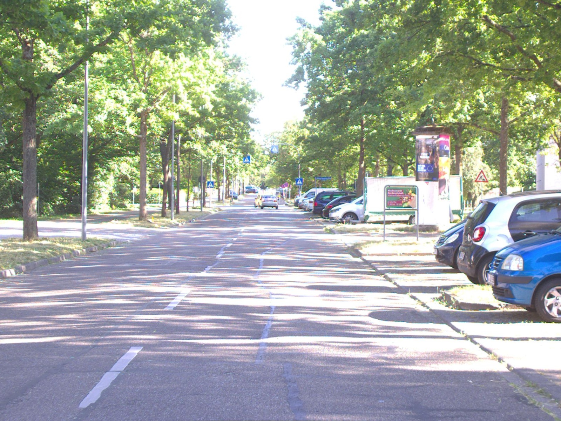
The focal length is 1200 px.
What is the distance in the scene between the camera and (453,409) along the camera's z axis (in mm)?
8637

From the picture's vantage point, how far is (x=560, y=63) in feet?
123

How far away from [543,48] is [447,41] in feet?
9.32

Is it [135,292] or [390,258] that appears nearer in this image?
[135,292]

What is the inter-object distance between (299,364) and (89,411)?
284 centimetres

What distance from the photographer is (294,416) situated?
26.8 feet

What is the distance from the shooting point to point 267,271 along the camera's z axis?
78.3 ft

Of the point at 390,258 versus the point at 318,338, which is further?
the point at 390,258

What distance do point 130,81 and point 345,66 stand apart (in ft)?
38.8

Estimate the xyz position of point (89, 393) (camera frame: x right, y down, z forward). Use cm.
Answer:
(-145, 137, 908)

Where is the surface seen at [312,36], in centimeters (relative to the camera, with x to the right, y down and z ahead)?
(167, -907, 6314)

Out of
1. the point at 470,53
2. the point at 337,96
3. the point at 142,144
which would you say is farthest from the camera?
the point at 142,144

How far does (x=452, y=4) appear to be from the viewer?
29.6 meters

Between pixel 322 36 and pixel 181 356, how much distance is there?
53.4 metres

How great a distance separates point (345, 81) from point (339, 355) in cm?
5833

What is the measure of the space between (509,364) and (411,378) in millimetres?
1388

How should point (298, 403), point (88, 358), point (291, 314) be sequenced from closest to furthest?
point (298, 403), point (88, 358), point (291, 314)

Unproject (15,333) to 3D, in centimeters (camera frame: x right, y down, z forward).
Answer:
(-296, 136, 1338)

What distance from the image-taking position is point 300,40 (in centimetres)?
6315

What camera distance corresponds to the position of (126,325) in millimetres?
13818

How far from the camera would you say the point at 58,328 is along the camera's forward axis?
13.6 metres

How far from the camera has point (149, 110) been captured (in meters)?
68.2

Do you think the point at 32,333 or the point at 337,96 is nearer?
the point at 32,333
